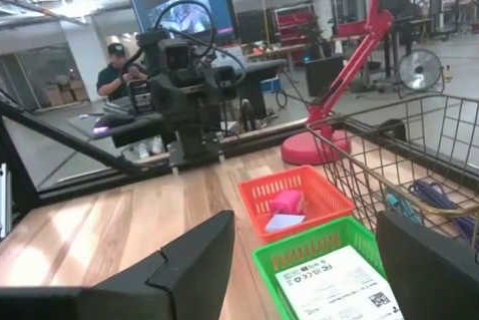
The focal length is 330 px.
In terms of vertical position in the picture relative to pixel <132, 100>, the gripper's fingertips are further down.
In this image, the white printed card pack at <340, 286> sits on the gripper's right.
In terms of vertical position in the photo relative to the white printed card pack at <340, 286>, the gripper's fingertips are further up.
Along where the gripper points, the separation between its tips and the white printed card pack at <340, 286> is 13.4 cm.
